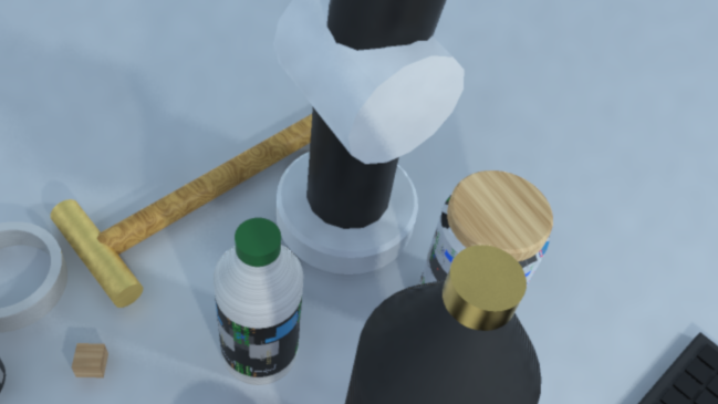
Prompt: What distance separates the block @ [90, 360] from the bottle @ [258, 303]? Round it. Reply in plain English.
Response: The Euclidean distance from the block @ [90, 360] to the bottle @ [258, 303] measures 17 cm.

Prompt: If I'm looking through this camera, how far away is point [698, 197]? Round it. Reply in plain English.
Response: Along the camera's viewing axis, point [698, 197] is 74 cm out.

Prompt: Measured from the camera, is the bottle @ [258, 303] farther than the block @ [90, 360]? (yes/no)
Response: no

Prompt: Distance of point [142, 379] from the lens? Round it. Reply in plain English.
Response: Measured from the camera, point [142, 379] is 57 cm away.

